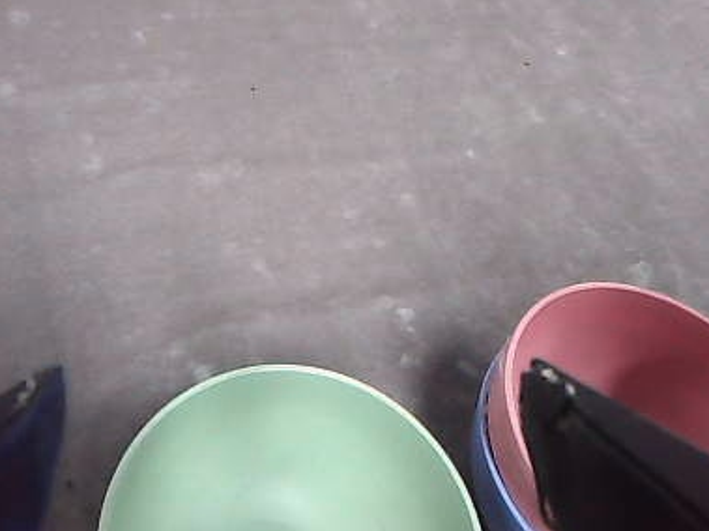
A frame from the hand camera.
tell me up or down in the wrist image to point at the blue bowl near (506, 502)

Down.

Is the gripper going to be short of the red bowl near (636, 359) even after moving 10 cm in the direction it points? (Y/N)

Y.

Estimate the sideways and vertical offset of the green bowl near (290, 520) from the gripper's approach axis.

0.2 cm left, 19.4 cm down.

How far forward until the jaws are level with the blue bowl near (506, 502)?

18.1 cm.

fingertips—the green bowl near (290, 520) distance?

28.1 cm.

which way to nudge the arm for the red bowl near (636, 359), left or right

Right.

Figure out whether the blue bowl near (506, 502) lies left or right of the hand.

Right.

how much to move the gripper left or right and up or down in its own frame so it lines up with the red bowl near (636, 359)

16.8 cm right, 14.0 cm down.

